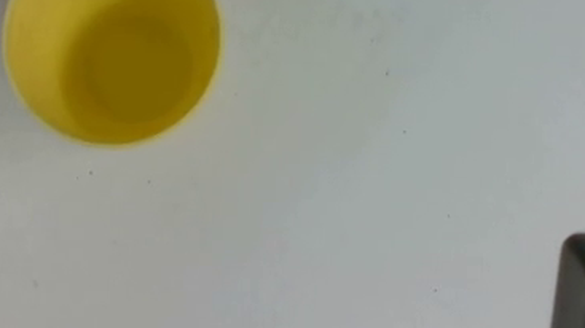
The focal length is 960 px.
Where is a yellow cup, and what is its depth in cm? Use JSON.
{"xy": [112, 18], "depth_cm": 42.5}
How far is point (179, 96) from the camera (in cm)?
42.4
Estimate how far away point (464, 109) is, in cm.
43.1
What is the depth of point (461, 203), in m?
0.424
